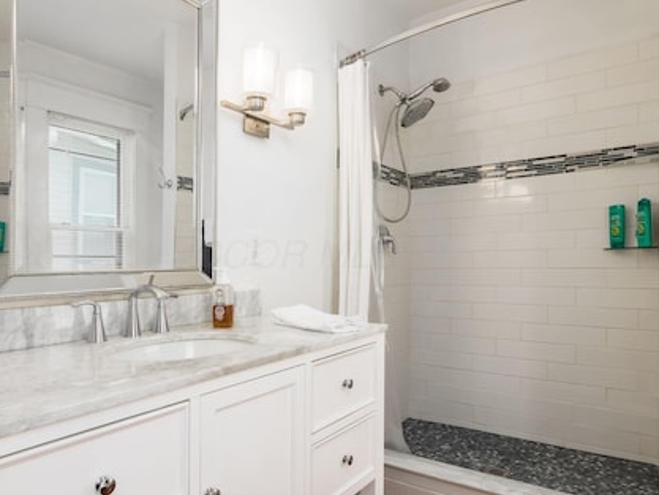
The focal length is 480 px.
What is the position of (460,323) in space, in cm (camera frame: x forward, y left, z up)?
(293, -77, -46)

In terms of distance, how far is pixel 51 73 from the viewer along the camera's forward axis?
1.21m

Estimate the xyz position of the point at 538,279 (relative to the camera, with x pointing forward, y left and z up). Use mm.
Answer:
(2719, -1133, -177)

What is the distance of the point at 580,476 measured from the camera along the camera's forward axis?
2.25m

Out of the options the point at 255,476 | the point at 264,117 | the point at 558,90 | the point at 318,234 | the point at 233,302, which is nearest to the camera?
the point at 255,476

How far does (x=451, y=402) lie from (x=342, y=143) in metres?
1.70

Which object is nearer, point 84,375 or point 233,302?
point 84,375

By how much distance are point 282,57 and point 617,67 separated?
1737 mm

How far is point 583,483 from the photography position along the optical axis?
85.8 inches

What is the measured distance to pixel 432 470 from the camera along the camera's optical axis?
2089mm

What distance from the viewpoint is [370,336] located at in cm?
149

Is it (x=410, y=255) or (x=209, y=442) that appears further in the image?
(x=410, y=255)

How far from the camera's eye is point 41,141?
1185 millimetres

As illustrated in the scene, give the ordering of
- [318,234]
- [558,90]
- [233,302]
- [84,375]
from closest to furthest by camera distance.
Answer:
[84,375], [233,302], [318,234], [558,90]

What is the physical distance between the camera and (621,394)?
2518 mm

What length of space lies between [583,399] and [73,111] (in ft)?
8.85

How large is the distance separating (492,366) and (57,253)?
2.41 m

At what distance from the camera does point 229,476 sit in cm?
98

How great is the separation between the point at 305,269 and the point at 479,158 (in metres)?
1.36

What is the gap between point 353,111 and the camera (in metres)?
2.31

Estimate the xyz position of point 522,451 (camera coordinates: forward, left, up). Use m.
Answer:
(2.55, -0.99, -1.06)

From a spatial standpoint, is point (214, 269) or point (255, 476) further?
point (214, 269)

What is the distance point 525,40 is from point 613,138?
2.44ft
